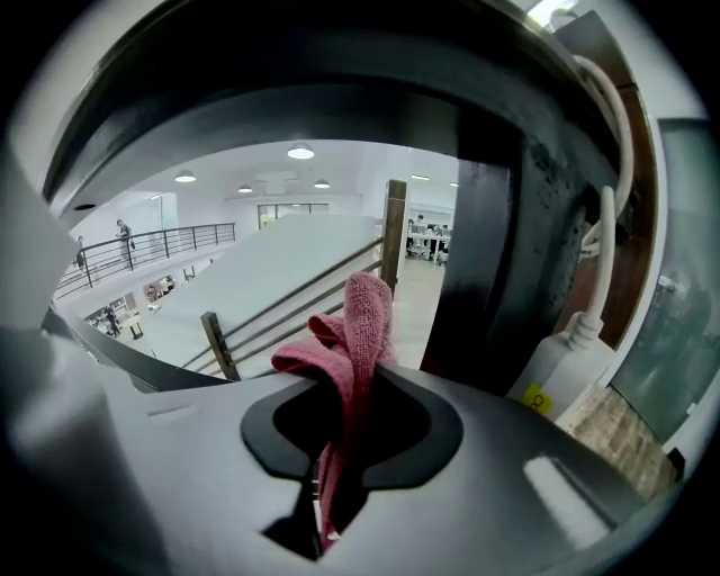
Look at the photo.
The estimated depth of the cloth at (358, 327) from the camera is 9.2 cm.
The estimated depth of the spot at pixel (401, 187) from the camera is 109.8 cm.
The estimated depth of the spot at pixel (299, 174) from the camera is 471.7 cm.
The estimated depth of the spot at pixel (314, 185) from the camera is 510.3 cm.
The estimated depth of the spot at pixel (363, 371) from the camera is 8.4 cm.
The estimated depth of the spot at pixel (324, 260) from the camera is 135.5 cm.
